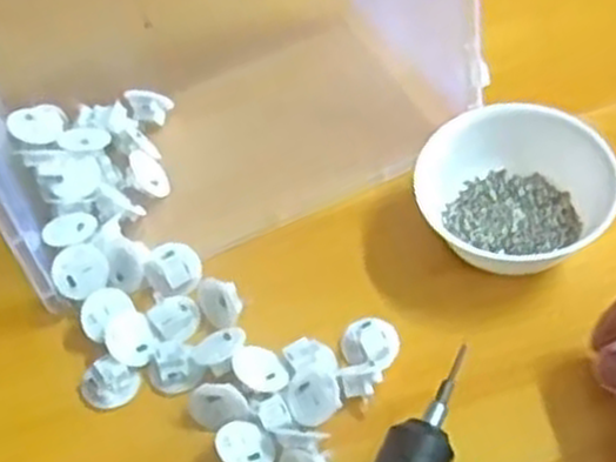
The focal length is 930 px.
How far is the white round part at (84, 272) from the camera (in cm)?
57.0
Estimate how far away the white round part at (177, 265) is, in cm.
57.9
